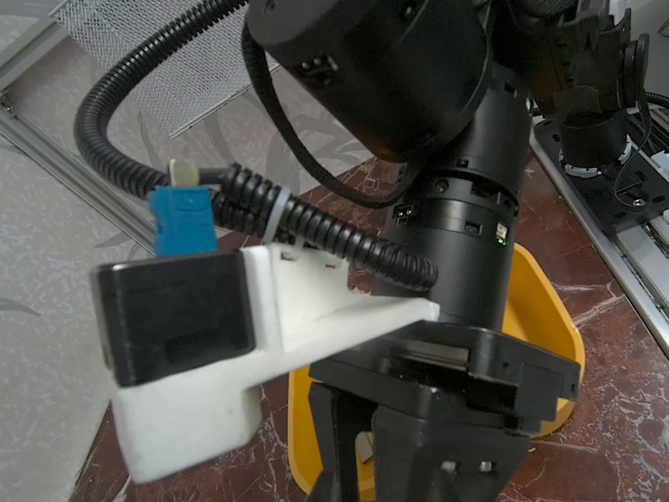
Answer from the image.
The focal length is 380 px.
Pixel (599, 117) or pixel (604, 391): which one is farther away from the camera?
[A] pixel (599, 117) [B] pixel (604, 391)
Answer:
[A] pixel (599, 117)
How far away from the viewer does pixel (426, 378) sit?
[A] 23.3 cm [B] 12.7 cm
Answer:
[B] 12.7 cm
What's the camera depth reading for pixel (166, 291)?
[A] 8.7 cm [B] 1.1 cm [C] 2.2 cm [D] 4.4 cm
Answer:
[A] 8.7 cm
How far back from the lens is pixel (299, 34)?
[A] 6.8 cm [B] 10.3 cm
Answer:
[B] 10.3 cm
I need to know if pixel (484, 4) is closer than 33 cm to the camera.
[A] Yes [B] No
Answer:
[A] Yes
